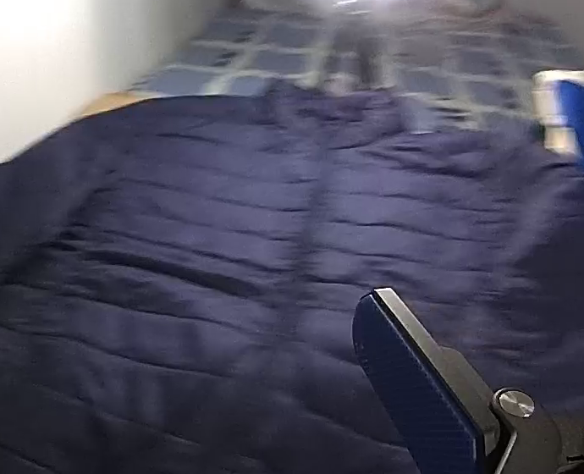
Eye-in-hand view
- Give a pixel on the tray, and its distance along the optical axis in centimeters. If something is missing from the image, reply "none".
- none
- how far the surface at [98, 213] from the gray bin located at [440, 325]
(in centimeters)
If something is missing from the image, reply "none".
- none
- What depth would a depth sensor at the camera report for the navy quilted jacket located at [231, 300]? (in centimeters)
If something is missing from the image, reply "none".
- About 42.0 cm
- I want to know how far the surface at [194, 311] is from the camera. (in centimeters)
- About 39.8 cm
